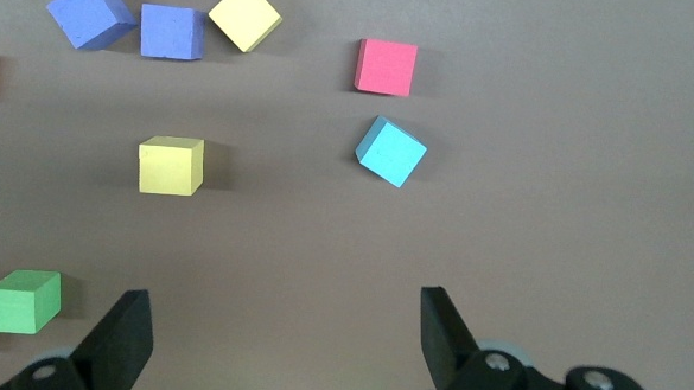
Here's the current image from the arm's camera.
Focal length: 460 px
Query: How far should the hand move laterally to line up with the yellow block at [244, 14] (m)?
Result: left by 0.067 m
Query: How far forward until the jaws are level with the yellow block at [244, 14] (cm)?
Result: 37.0 cm
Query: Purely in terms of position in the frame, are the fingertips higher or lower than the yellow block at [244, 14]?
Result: lower
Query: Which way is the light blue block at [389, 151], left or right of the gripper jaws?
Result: right
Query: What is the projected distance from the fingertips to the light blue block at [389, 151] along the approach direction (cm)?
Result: 37.9 cm
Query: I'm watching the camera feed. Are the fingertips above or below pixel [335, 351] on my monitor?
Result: above
